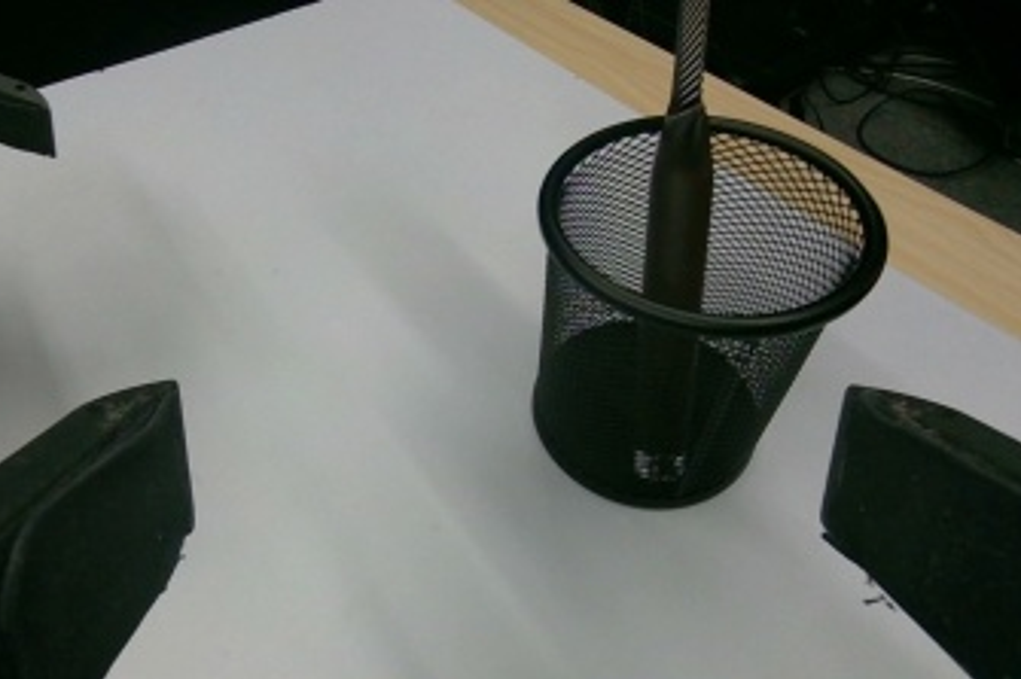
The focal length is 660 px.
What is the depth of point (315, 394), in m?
0.267
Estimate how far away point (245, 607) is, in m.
0.215
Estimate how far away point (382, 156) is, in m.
0.366
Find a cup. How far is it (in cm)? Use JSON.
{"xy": [702, 379], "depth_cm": 17.7}
